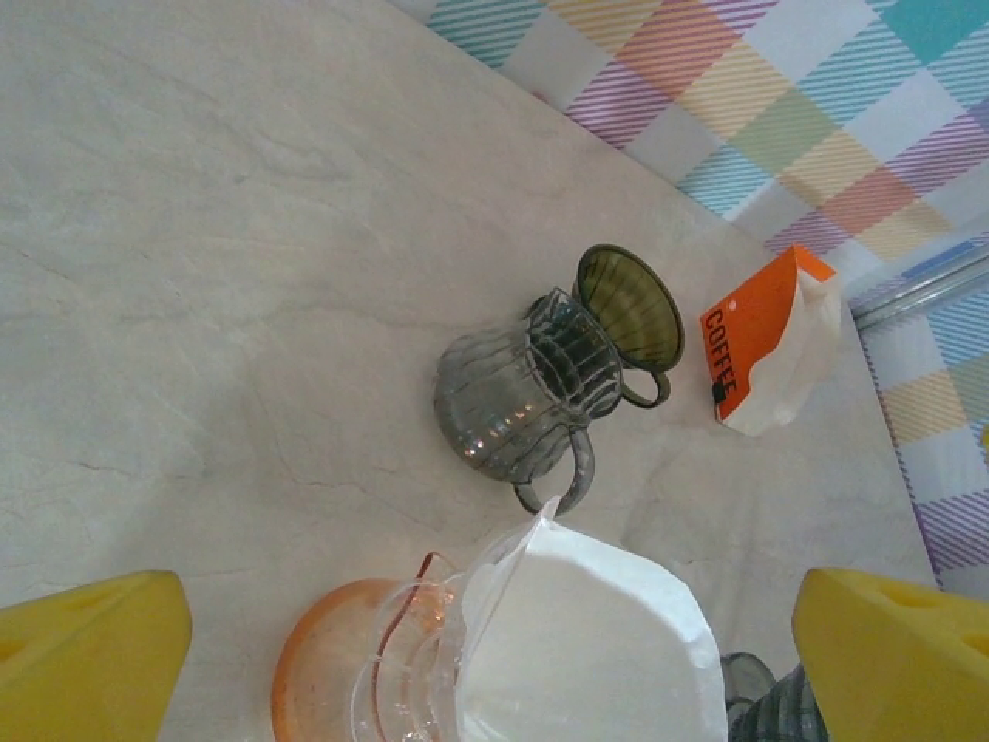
1. After a horizontal flip of this photo, the gripper would be on which side of the dark green dripper at (626, 302): left or right?
right
2. Viewing the camera frame correctly, on which side of the gripper is the ribbed grey dripper at (788, 713), right or left?
right
3. If the dark green dripper at (626, 302) were moved to exactly where the ribbed grey dripper at (788, 713) is, would it look bigger in the photo?
yes
4. If this photo were mirrored left to right, would the ribbed grey dripper at (788, 713) end up on the right half?
no
5. Subtracting the camera distance of the ribbed grey dripper at (788, 713) from that of the dark green dripper at (626, 302), is the result negative or positive?
positive
